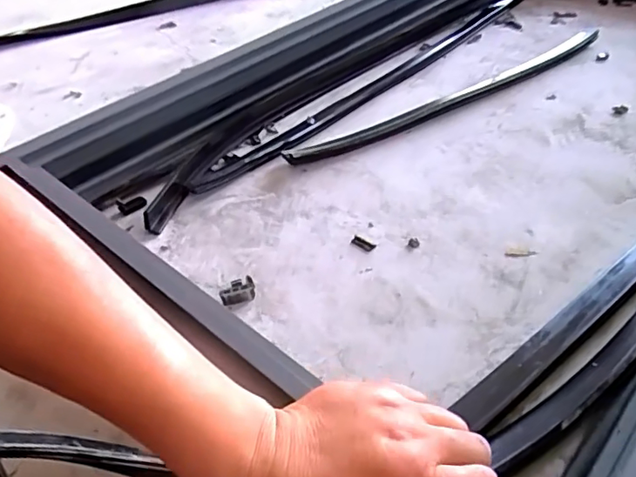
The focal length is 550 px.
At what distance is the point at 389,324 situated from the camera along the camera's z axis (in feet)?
1.499

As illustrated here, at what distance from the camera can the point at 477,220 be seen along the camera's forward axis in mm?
544

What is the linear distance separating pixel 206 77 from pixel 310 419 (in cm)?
50.0

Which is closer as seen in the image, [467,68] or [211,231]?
[211,231]

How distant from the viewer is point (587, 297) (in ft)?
1.491

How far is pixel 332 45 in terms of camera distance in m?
0.791

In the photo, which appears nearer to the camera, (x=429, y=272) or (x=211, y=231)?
(x=429, y=272)

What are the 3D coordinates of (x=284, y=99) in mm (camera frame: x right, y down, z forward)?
(-44, -184, 725)

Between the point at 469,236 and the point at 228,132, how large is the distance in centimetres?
32.8

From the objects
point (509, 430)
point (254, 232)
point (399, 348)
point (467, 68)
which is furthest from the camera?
point (467, 68)

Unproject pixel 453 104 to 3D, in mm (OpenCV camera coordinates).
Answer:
(175, -173, 704)

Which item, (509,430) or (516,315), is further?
(516,315)

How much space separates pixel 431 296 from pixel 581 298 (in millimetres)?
123

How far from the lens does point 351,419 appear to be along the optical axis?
0.901 feet

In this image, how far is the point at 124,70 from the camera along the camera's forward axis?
0.910 m

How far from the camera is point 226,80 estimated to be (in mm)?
678

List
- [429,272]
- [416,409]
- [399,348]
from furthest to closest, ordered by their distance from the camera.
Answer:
1. [429,272]
2. [399,348]
3. [416,409]

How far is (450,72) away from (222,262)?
1.553 ft

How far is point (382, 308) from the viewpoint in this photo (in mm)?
470

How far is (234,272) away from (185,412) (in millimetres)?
269

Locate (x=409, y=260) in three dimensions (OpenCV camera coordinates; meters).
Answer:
(0.085, 0.021, 0.510)

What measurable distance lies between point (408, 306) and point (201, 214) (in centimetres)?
24.4

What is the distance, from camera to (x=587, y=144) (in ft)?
2.120
